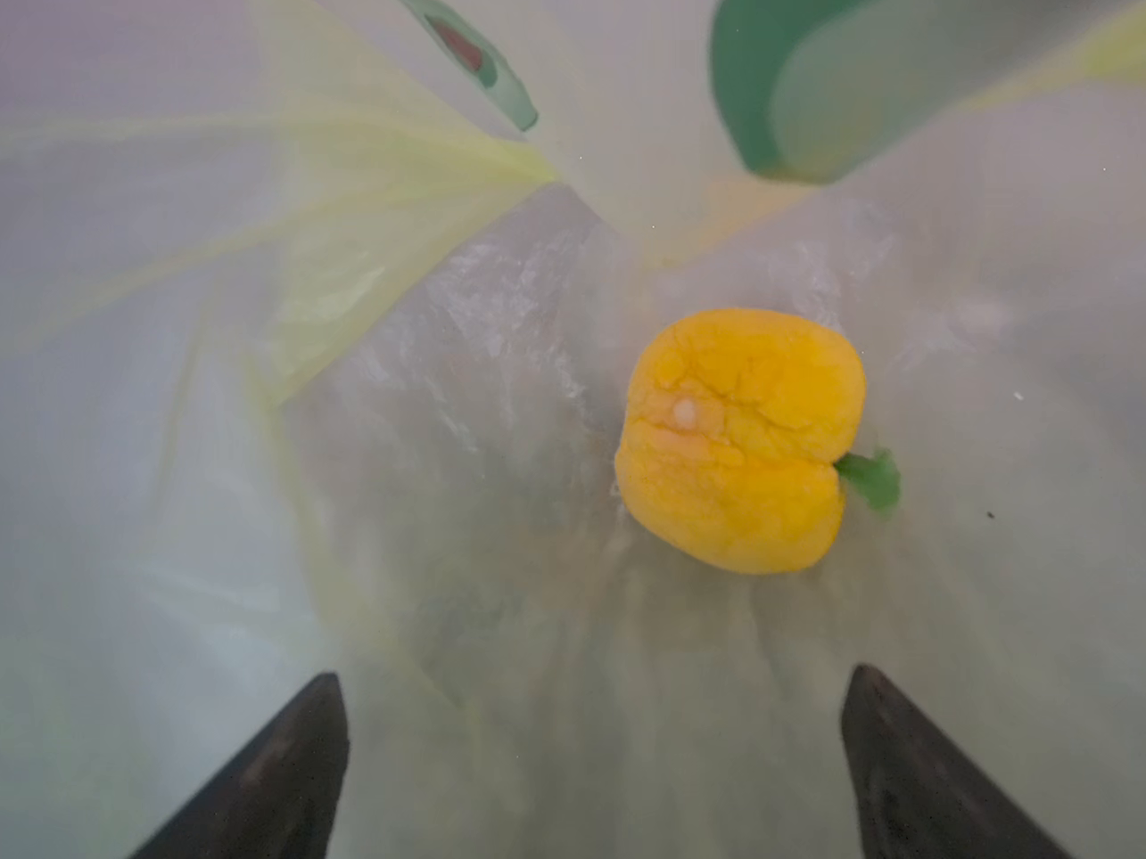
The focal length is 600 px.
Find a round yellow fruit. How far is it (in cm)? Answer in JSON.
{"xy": [748, 384], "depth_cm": 14.3}
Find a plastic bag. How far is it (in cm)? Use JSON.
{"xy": [94, 187], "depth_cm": 27.9}
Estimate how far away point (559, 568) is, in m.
0.18
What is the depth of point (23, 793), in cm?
15.7
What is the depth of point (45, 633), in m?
0.18
